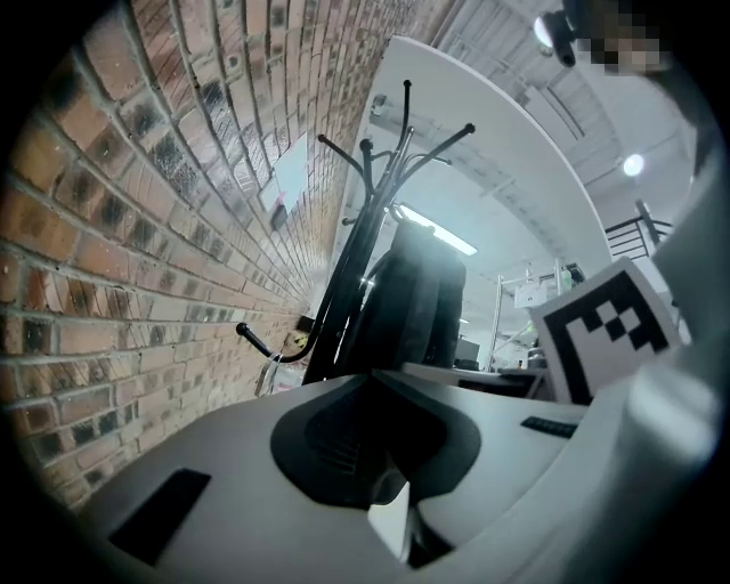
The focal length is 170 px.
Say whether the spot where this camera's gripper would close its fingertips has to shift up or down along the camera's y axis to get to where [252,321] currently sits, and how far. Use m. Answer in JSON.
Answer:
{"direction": "down", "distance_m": 0.107}

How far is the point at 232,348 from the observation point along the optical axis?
2.011 ft

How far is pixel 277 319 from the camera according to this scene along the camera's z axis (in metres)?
1.230

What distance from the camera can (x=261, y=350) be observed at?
0.768 feet

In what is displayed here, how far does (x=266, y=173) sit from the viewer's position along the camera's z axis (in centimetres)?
41.1

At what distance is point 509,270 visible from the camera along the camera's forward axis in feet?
8.196

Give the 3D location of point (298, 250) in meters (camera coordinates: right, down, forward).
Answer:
(-0.445, -0.256, 1.078)

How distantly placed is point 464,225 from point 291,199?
7.225ft

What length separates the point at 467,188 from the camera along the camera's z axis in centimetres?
154.3

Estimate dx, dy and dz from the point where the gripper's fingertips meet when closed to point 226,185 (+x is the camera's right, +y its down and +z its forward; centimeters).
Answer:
(-32.2, -28.8, 18.0)

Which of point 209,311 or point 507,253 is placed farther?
point 507,253

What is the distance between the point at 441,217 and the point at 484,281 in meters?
1.911

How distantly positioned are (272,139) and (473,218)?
2.280 m

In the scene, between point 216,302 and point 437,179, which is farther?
point 437,179

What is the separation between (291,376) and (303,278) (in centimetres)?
115.6

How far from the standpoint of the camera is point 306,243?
3.925 ft

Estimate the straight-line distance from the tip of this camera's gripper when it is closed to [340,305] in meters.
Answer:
0.166

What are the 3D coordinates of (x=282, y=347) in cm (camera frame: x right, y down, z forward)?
(-95.1, 66.7, 179.5)

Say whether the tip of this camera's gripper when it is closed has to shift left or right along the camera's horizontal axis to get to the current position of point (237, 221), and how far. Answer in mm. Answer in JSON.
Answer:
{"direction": "left", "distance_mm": 363}

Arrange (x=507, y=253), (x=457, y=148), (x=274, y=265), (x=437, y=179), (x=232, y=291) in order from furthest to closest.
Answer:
(x=507, y=253)
(x=437, y=179)
(x=457, y=148)
(x=274, y=265)
(x=232, y=291)

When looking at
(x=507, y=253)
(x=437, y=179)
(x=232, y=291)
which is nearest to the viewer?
(x=232, y=291)

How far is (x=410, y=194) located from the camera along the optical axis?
6.297 feet

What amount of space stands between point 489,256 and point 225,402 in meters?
3.406

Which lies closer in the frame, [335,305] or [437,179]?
[335,305]

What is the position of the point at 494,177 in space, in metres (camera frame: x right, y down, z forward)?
(1.268, -1.102, 1.281)

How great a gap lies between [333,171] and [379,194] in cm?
95.7

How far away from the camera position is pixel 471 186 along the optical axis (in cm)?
148.9
